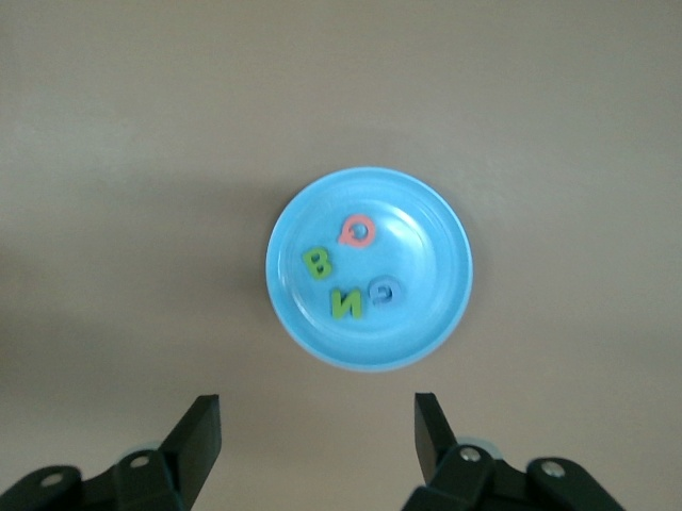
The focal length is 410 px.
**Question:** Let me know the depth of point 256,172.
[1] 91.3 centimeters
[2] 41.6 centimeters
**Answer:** [2] 41.6 centimeters

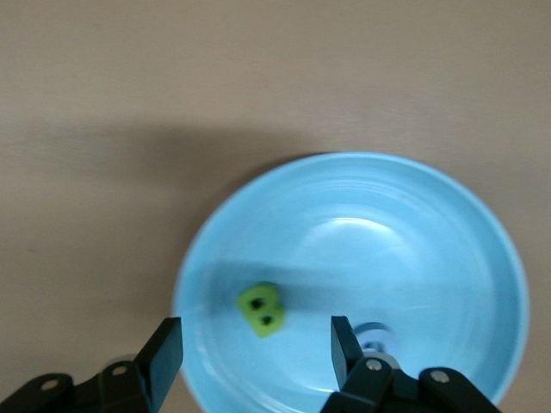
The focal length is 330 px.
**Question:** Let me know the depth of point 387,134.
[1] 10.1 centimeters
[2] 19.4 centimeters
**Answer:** [2] 19.4 centimeters

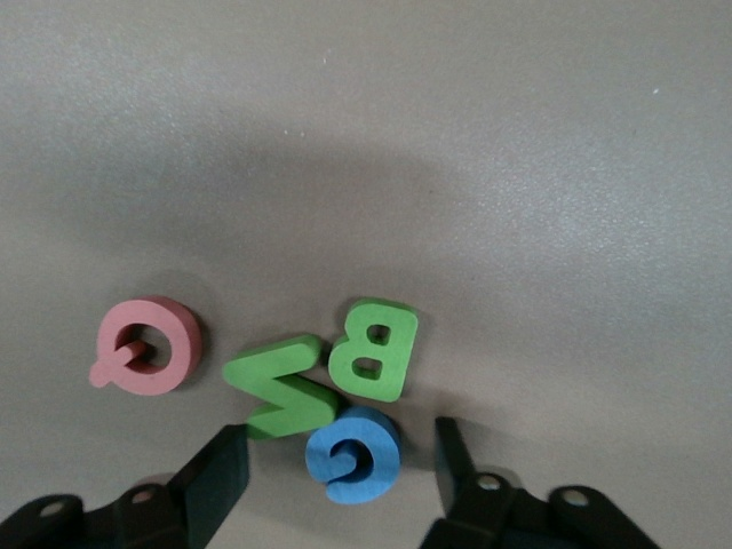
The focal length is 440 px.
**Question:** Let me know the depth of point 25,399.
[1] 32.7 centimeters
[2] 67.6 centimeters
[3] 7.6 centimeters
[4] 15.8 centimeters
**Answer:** [4] 15.8 centimeters

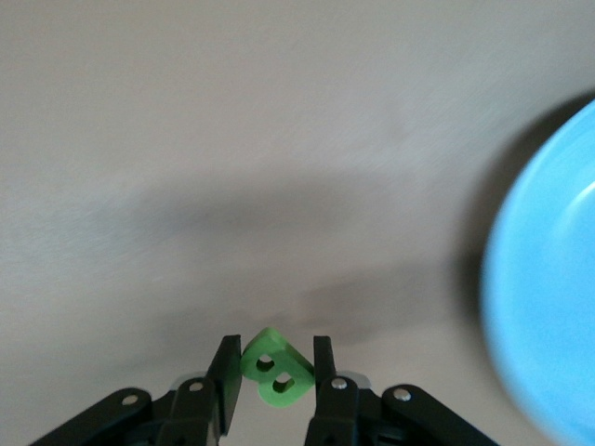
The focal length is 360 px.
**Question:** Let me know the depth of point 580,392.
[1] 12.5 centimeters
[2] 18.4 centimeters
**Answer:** [2] 18.4 centimeters

